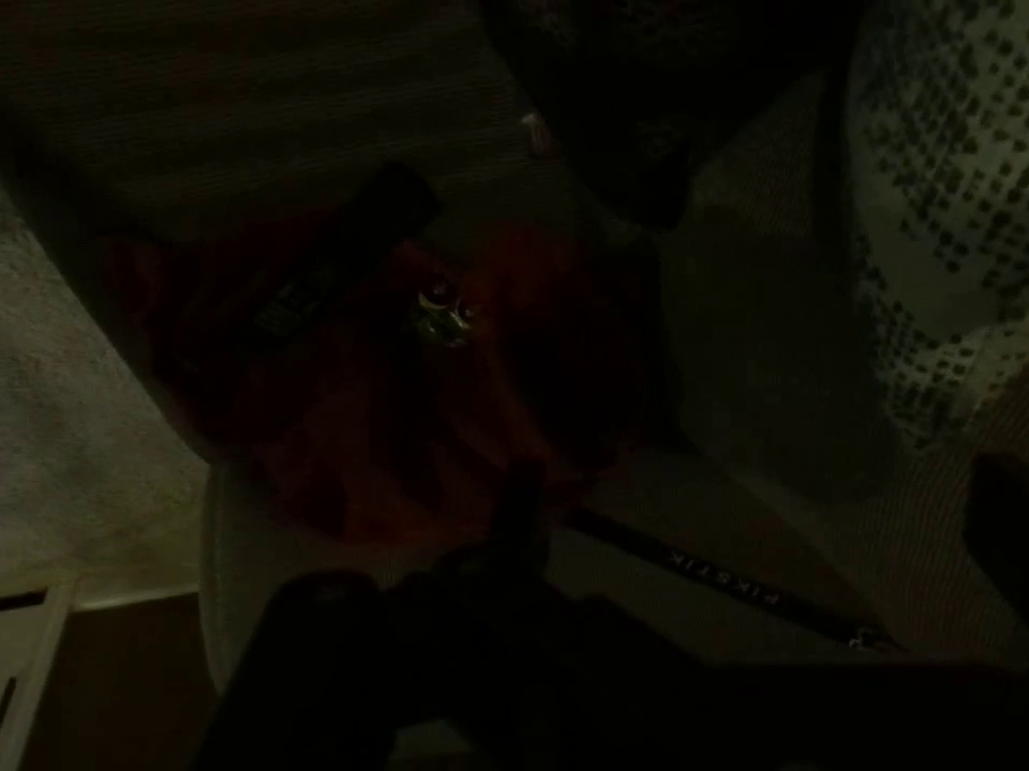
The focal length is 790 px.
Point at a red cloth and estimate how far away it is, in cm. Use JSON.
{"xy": [373, 408], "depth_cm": 77.0}
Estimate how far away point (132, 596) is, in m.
1.669
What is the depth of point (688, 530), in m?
0.851
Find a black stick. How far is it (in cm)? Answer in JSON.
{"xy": [717, 574], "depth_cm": 83.6}
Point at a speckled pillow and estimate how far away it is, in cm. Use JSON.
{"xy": [1007, 205], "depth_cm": 23.5}
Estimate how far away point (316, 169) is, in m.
0.692
